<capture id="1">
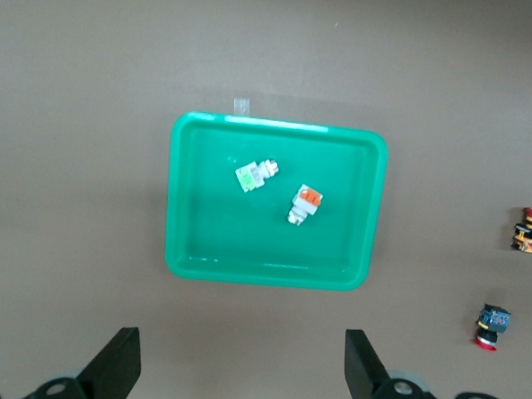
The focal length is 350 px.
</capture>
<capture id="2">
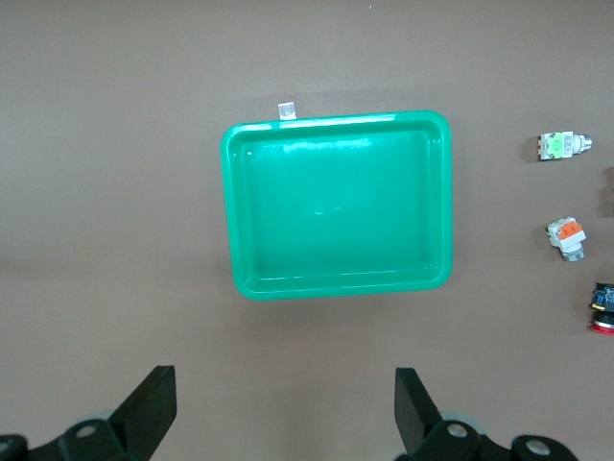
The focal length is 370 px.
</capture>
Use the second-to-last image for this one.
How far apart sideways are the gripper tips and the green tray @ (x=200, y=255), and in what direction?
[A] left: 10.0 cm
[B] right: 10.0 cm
A
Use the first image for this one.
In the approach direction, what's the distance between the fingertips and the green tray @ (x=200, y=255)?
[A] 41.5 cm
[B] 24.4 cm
A
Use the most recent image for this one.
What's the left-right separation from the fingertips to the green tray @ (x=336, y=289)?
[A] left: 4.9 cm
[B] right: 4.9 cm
B
